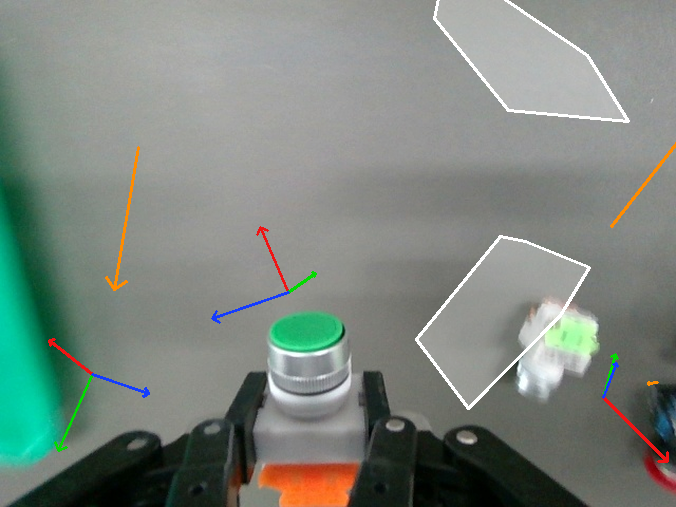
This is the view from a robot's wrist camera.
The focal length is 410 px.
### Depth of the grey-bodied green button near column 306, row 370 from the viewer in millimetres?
123

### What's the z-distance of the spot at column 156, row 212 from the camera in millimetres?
283

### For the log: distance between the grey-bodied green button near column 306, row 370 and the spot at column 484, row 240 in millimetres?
193

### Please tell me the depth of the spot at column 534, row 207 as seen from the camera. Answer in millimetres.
267

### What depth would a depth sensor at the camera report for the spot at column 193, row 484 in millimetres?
88

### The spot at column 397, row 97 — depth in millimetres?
248

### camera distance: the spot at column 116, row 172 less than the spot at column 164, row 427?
Yes

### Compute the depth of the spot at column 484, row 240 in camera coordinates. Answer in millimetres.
277

